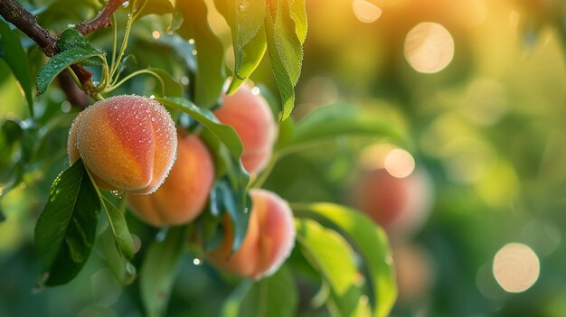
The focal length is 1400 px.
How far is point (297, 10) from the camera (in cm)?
84.8
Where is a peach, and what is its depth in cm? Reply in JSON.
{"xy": [125, 143], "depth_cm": 87.3}
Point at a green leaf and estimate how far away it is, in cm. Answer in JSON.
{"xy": [67, 225], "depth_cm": 92.0}
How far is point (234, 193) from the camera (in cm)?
105.3
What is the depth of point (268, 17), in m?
0.851
